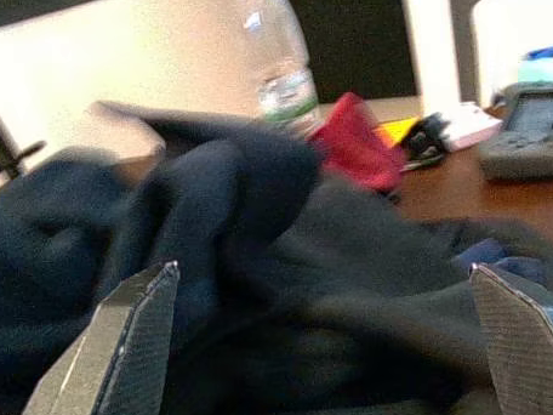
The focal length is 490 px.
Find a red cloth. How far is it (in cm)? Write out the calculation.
Pixel: (359, 154)
Opposite edges: (328, 116), (389, 189)
Size in the image = √((389 − 328)² + (189 − 116)²) = 95 px
True size ≈ 8.1 cm
Distance from the camera = focal length × true size / size in the image = 490 × 8.1 / 95 = 41.8 cm
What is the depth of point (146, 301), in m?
0.089
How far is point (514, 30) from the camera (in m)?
1.092
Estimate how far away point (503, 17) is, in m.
1.086
